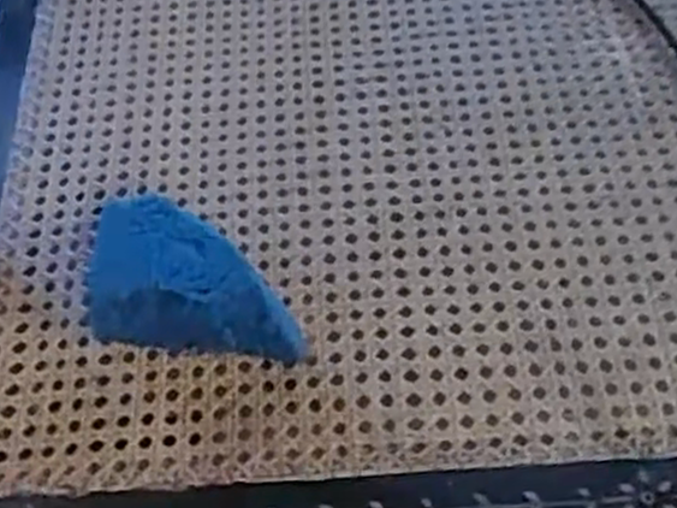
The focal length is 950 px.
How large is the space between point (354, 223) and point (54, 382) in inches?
7.46

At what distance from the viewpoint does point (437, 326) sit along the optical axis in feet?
1.69

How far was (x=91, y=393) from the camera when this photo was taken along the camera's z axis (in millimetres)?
504

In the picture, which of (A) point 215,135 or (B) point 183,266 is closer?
(B) point 183,266

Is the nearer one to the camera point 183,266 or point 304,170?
point 183,266

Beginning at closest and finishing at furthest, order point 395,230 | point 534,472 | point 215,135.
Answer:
point 534,472 < point 395,230 < point 215,135

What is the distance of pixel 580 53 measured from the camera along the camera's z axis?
0.62m

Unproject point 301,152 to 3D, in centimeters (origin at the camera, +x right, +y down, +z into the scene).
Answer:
(-2.3, -6.3, 59.4)

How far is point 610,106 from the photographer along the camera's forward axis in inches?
23.43

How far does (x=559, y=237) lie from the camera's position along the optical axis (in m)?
0.54

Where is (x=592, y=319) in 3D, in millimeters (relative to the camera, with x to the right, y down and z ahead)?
(136, 35, 515)

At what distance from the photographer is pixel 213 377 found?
0.50 meters

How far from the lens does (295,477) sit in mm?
473

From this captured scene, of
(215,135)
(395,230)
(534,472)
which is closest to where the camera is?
(534,472)

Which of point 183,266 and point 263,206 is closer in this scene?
point 183,266

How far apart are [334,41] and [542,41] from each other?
14.0 cm

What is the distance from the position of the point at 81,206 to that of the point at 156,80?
0.391 feet

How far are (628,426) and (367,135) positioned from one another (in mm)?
236

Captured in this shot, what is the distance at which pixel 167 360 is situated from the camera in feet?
1.68

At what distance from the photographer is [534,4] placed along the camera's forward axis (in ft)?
2.15

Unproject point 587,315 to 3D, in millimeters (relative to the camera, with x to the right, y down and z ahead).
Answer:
(134, 33, 516)

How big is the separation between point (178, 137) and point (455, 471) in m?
0.28

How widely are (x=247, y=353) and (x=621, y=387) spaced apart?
19.5cm
